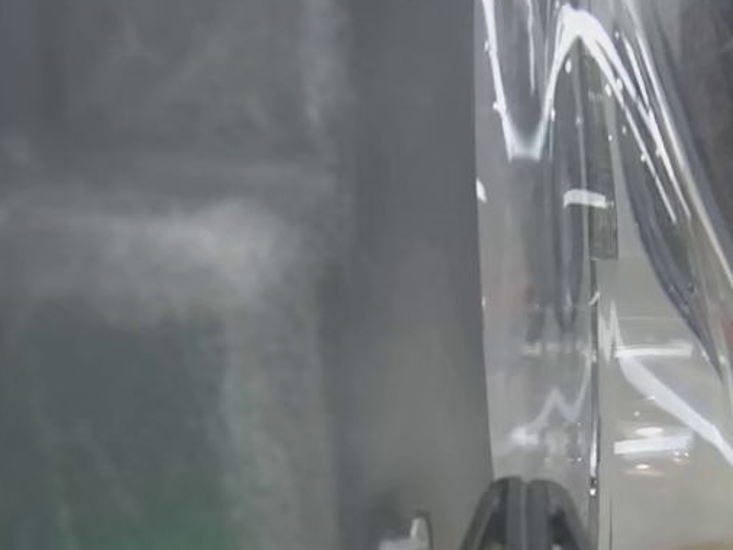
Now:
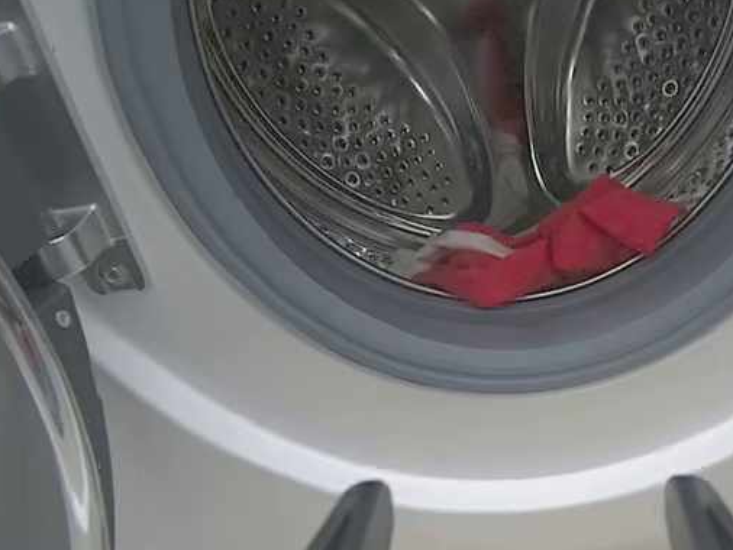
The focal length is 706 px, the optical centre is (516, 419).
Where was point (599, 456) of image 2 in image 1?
out of view
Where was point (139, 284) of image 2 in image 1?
[603, 251]
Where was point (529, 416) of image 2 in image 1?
out of view
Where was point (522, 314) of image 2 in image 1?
out of view
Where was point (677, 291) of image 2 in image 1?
out of view
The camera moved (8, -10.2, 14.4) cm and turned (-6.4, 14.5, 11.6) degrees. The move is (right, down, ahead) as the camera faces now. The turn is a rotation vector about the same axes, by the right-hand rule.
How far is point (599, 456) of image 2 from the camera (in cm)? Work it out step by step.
In image 1: out of view, so can't triangulate
Depth: about 40.9 cm
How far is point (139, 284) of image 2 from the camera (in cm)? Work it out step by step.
In image 1: (603, 251)
Lens distortion: small
Without the rotation = (603, 251) rotated by (6.4, -14.5, -11.6) degrees = (379, 167)
Parallax in x = 379 - 139 = 240 px
Pixels from centre = 379 - 516 = -137 px
Depth = (focal length * move right - pixels from centre * move ahead) / parallax = (706 * 8 - (-137) * 14.4) / 240 = (5648 - (-1972.8)) / 240 = 7620.8 / 240 = 31.8 cm
